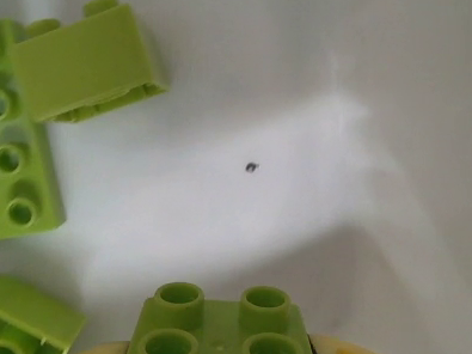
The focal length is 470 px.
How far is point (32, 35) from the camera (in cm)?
11.6
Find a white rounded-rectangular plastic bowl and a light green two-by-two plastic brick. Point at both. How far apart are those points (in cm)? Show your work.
White rounded-rectangular plastic bowl: pixel (339, 37), depth ≈ 14.0 cm
Light green two-by-two plastic brick: pixel (79, 71), depth ≈ 11.2 cm
Gap across the image ≈ 7.3 cm
Depth gap = 14.0 − 11.2 = 2.8 cm
Distance = √(gap across the image² + depth gap²) = √(7.3² + 2.8²) = 7.8 cm
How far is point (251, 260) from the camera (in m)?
0.154
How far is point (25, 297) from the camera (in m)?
0.146
